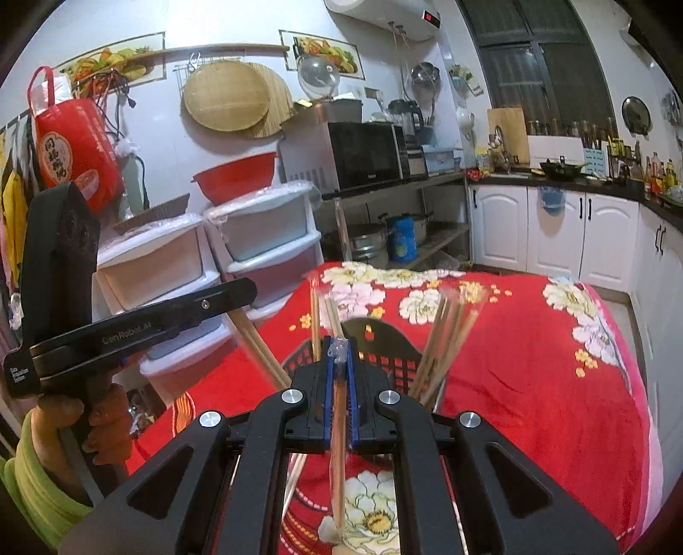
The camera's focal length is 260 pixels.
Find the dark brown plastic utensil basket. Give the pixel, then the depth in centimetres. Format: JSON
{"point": [376, 342], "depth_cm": 26.6}

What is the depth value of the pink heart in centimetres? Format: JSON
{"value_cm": null}

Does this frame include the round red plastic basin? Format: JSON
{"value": true}

